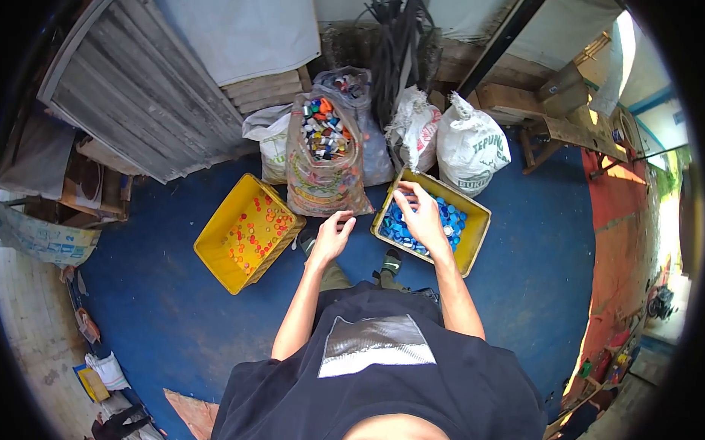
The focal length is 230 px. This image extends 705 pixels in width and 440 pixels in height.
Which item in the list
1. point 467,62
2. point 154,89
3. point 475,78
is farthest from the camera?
point 467,62

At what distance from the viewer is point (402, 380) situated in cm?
20.2

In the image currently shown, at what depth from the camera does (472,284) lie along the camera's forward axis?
1.44m

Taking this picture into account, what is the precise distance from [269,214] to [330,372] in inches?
54.11

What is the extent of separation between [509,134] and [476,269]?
47.91 inches

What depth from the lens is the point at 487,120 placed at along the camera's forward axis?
0.93 meters

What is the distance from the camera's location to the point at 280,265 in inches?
59.66

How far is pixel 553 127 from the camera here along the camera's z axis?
0.98 meters

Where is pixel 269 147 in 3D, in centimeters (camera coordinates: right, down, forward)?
(-43.9, -38.8, 114.3)

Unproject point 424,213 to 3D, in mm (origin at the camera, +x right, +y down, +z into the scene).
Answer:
(138, -13, 428)

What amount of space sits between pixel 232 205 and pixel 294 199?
47.8 cm

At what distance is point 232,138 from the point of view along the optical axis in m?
1.28

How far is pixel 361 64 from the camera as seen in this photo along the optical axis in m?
1.03

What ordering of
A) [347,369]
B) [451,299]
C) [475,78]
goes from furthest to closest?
[475,78]
[451,299]
[347,369]

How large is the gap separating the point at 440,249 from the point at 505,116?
1731mm

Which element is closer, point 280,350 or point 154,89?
point 280,350

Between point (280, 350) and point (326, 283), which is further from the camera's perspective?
point (326, 283)

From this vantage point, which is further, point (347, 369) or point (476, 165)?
point (476, 165)

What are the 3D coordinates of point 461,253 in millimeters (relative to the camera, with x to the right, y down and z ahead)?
(689, 206, 1335)

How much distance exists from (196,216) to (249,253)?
0.61m

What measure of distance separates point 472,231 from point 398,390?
4.432 ft

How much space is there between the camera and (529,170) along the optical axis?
1.47 meters

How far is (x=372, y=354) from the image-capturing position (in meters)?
0.26
